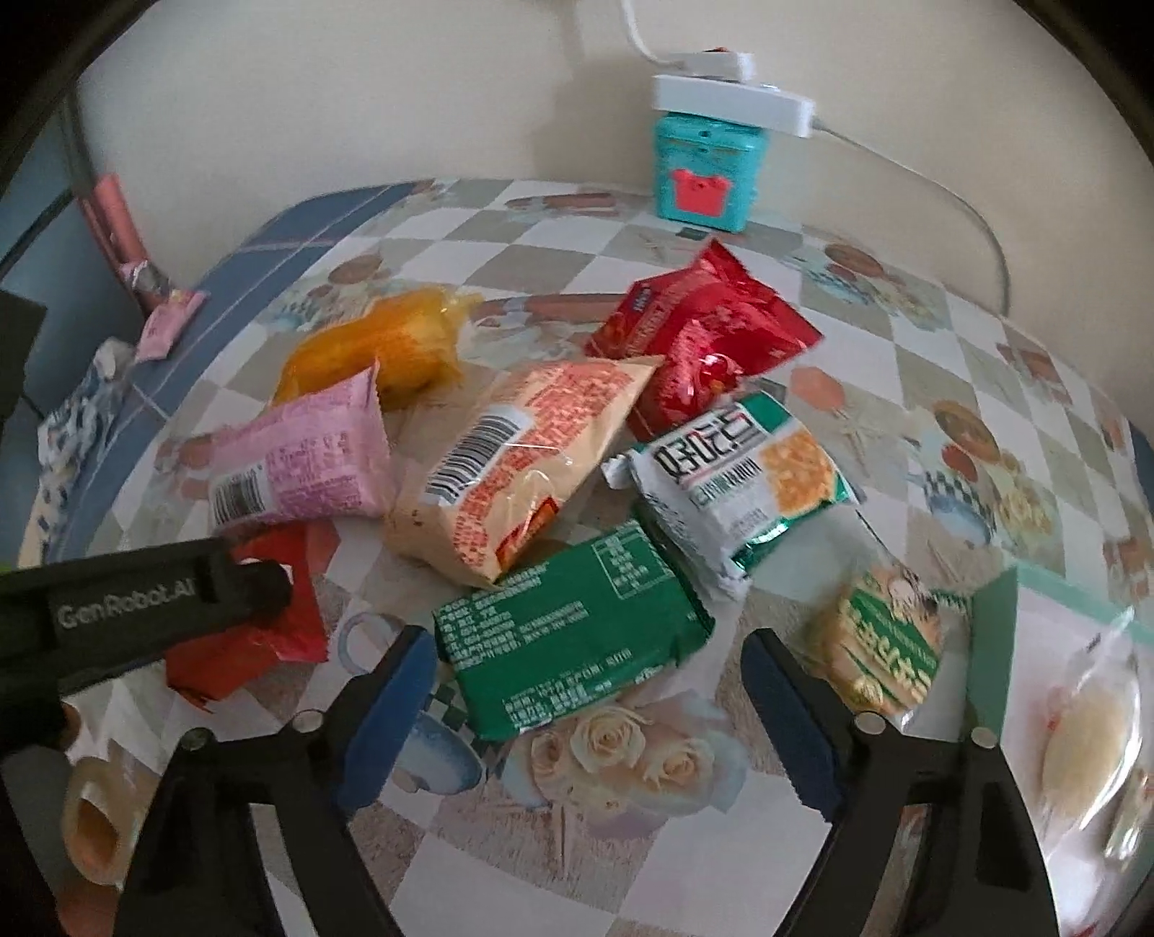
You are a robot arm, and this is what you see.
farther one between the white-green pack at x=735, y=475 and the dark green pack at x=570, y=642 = white-green pack
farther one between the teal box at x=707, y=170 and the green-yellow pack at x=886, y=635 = teal box
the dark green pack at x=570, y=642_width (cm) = 4.2
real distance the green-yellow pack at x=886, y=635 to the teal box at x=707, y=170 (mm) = 302
